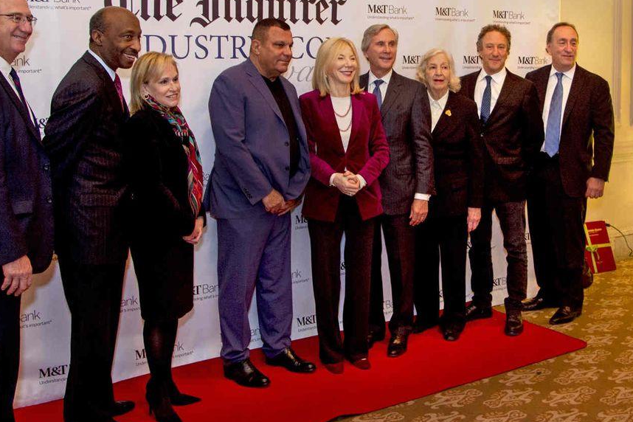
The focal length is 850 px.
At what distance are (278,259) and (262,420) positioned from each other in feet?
2.89

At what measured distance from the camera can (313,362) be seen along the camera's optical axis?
14.7ft

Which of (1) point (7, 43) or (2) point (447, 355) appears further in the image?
(2) point (447, 355)

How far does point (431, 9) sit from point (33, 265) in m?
2.98

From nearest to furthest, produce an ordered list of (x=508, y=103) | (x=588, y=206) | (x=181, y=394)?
1. (x=181, y=394)
2. (x=508, y=103)
3. (x=588, y=206)

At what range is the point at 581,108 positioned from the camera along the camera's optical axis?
16.9 ft

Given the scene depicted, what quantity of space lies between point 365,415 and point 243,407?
0.56 m

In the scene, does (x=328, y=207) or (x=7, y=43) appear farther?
(x=328, y=207)

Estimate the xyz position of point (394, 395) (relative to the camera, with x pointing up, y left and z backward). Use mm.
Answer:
(-877, -372, -4047)

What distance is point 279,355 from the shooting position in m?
4.42

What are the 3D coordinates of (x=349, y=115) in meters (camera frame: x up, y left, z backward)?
(0.49, -0.17, -4.30)

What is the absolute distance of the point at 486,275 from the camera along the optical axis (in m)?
5.11

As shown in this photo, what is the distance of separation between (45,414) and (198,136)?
4.92 feet

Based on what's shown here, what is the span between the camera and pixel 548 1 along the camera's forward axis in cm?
565

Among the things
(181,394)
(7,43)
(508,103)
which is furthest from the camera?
(508,103)

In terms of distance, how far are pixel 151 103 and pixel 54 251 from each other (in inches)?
28.5

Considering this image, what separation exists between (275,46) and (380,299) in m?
1.59

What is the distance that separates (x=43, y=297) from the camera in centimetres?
412

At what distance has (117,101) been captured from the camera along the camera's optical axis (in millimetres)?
3478

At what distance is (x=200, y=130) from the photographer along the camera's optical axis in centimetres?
442

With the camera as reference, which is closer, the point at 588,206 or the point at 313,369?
the point at 313,369

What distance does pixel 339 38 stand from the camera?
4.20 m

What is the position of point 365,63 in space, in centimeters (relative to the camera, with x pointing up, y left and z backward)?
(86, -29, -490)
